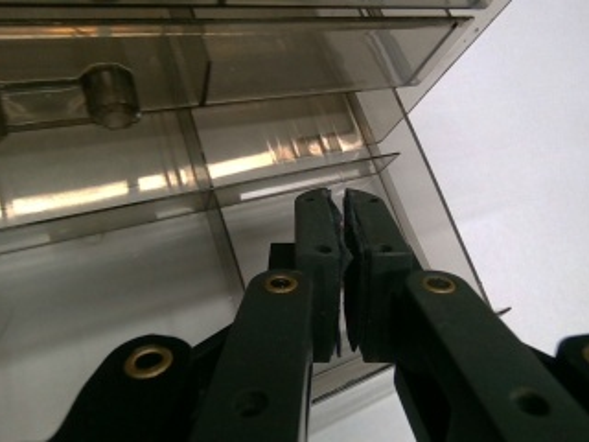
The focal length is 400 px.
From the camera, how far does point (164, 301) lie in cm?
12.5

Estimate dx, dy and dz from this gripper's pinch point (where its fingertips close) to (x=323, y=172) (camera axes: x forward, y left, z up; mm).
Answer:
(47, 2, 27)

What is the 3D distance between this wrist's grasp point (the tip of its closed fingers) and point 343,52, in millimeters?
54

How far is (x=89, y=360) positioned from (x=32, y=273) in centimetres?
3.0

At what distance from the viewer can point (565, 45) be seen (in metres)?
0.26

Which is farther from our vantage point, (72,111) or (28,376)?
(28,376)

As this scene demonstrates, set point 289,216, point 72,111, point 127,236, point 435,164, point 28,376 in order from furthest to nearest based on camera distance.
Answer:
1. point 435,164
2. point 289,216
3. point 127,236
4. point 28,376
5. point 72,111

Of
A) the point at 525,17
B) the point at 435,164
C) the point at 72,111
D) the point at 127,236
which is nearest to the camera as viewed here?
the point at 72,111

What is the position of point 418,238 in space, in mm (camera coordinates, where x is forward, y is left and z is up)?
(162, -51, -7)

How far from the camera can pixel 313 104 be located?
0.557ft

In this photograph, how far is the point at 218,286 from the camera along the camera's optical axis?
0.13 metres

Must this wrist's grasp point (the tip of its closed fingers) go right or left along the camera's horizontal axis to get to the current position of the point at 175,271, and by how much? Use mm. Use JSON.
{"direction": "left", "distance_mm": 52}

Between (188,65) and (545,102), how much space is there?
0.22m

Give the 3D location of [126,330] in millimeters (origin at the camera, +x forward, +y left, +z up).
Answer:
(119, 49, -32)

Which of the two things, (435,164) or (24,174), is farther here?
(435,164)

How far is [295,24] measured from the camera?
9.3 cm

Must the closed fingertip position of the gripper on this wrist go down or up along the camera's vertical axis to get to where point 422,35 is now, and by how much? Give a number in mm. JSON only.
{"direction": "up", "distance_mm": 61}

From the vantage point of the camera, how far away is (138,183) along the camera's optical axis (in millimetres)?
136

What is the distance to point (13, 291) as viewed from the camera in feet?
0.37

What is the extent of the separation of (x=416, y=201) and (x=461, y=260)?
0.102ft

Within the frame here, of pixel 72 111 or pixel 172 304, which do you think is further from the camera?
pixel 172 304

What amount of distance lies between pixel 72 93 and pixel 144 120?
59mm

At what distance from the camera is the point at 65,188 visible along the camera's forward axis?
128 millimetres

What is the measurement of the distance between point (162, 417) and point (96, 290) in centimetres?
8.2

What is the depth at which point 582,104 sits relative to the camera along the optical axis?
23.9cm

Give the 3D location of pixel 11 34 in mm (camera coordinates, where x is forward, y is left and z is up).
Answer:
(72, 50, 33)
